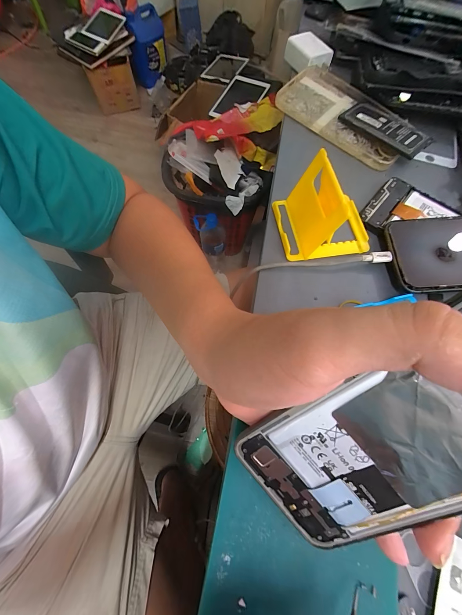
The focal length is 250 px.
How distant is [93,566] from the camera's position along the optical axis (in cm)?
32.2

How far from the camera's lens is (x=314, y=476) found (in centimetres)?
13.6

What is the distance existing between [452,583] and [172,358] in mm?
358

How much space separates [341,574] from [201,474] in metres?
0.762

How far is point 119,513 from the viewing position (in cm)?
35.7

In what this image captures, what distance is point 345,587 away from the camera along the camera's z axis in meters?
0.143

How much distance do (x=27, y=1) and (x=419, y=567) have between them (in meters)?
2.861

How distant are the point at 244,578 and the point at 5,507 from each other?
276mm

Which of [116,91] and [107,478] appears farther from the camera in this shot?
[116,91]

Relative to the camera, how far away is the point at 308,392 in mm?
95

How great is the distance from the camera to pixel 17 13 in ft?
5.312

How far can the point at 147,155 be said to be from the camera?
1.267m

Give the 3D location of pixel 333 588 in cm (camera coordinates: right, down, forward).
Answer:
(5.8, 15.8, 14.3)

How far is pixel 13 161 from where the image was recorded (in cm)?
18.8

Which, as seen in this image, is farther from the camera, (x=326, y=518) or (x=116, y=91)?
(x=116, y=91)

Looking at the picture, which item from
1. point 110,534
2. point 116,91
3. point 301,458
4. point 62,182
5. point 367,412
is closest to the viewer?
point 367,412

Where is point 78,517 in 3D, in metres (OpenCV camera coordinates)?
(-0.205, 0.283, 0.341)

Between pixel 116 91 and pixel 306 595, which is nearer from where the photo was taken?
pixel 306 595

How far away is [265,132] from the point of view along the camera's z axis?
27.58 inches

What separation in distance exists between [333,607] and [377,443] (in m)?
0.107

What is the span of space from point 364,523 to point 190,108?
1.464 meters

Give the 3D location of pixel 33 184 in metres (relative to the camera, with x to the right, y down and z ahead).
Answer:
(-0.156, -0.097, 0.200)

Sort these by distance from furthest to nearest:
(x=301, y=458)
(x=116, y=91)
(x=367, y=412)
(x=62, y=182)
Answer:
(x=116, y=91), (x=62, y=182), (x=301, y=458), (x=367, y=412)
